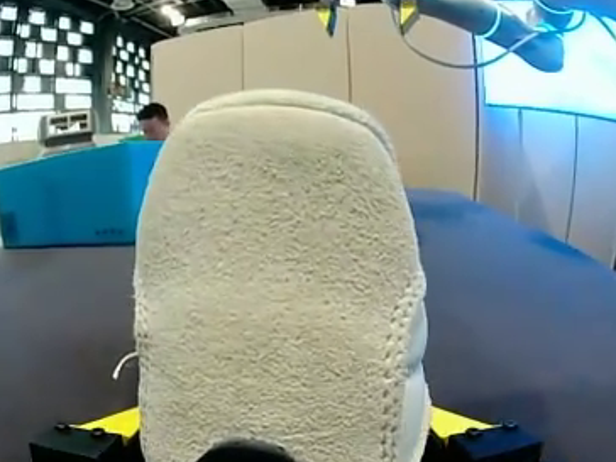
the surface at column 78, row 75 farther than the surface at column 386, row 210 by (cm): 522
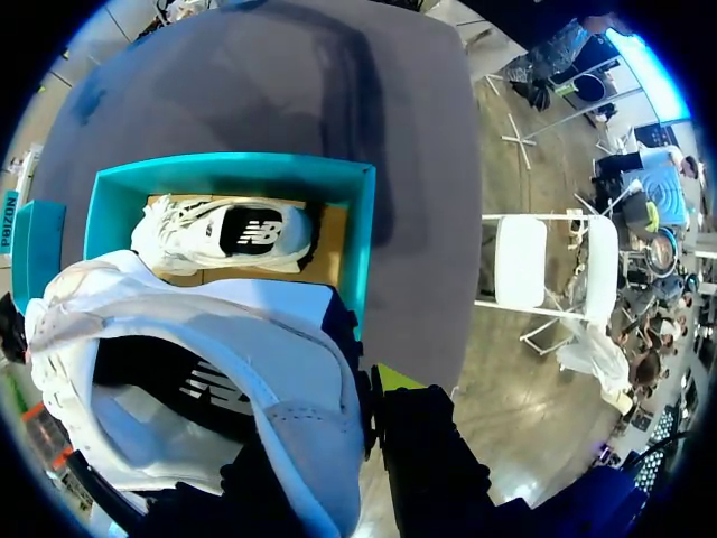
the surface at column 503, row 169 farther than the surface at column 458, row 117 by (cm): 89
